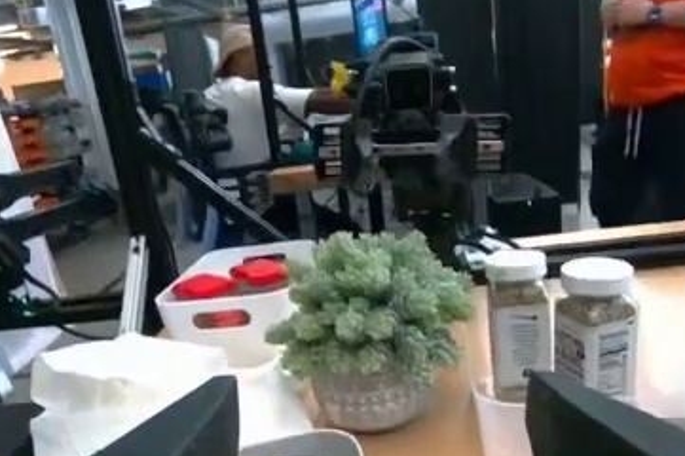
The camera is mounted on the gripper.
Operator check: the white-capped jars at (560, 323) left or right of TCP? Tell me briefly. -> Right, that's it.
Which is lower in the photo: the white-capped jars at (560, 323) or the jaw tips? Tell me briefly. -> The jaw tips are lower in the photo.
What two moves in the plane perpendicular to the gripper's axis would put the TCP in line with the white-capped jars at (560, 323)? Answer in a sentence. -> Move 161mm to the right and 110mm down.
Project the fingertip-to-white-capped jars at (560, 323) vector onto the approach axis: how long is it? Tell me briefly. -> 305mm.
